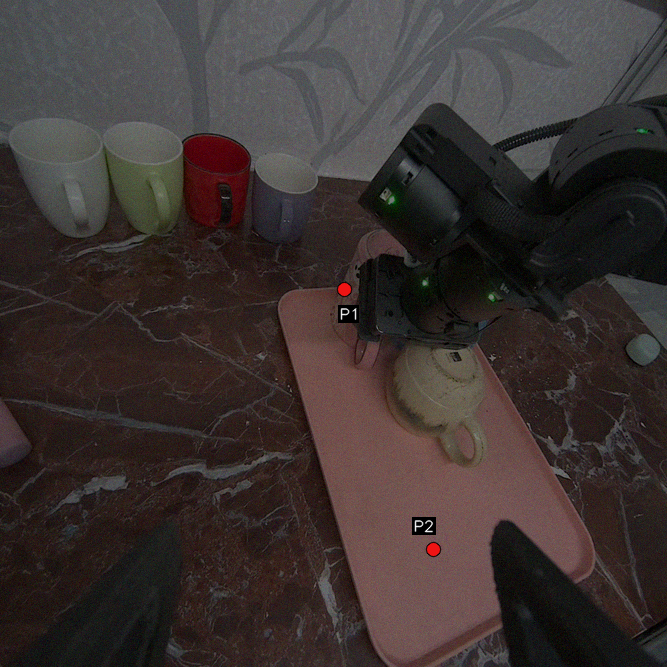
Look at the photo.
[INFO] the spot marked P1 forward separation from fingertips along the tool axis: 36.2 cm.
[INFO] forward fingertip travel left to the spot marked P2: 17.1 cm.
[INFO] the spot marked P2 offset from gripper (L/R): 9.2 cm right.
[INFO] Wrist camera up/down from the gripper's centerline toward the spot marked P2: Down.
